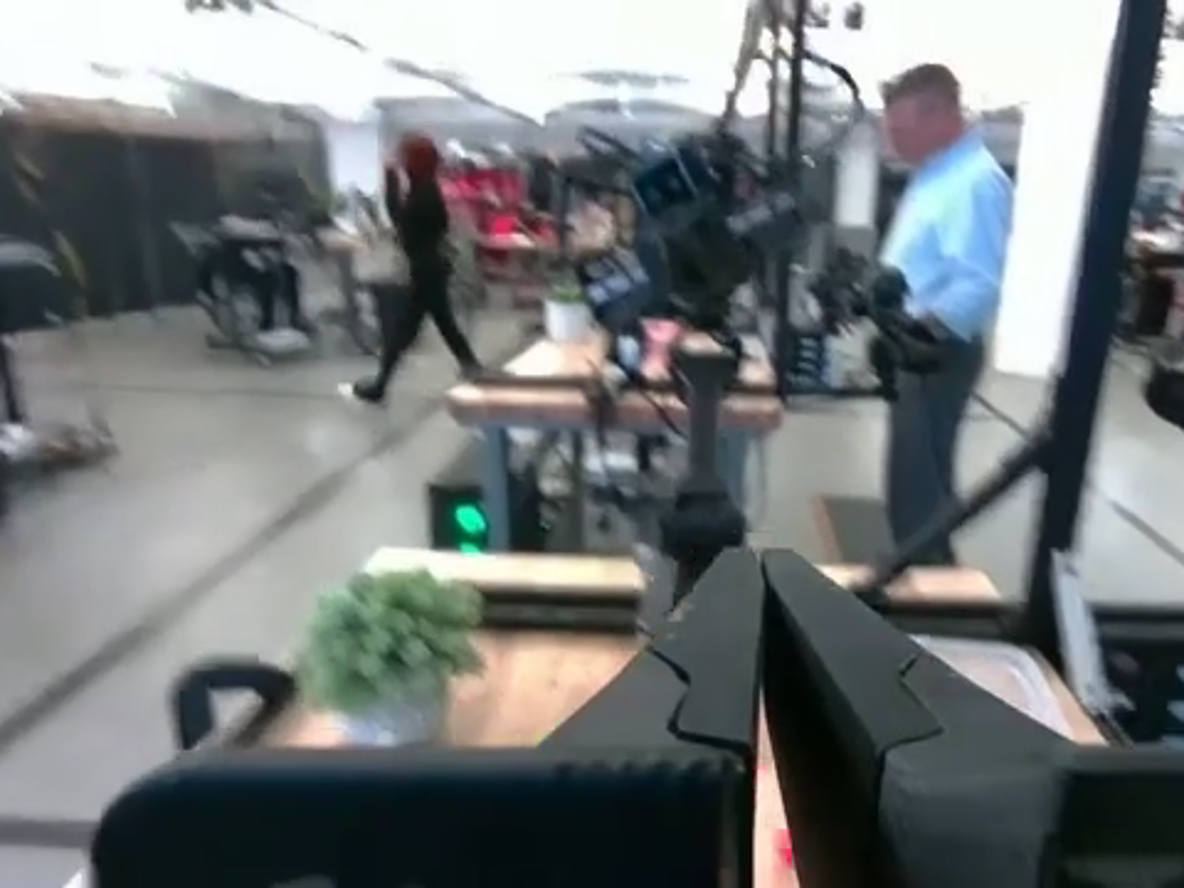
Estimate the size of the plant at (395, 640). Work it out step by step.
Physical span: about 12.2 cm
Edges: (305, 644), (473, 637)
Span in pixels = sqrt((473 - 305)^2 + (644 - 637)^2) = 168 px
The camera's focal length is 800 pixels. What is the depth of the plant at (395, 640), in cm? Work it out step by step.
Depth = focal length * physical span / span in pixels = 800 * 12.2 / 168 = 58.1 cm
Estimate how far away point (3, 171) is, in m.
3.13
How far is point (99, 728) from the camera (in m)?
1.73
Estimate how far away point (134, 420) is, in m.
3.79
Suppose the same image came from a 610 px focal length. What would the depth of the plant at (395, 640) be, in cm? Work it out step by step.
Depth = focal length * physical span / span in pixels = 610 * 12.2 / 168 = 44.3 cm
